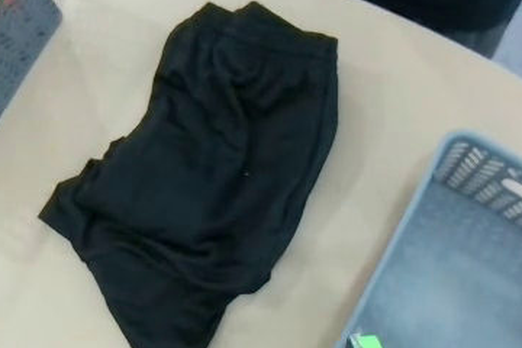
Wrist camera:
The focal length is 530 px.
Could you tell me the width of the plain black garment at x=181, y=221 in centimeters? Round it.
19
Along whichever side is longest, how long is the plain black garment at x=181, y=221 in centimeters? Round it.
33
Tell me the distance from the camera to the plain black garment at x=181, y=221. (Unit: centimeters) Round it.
49
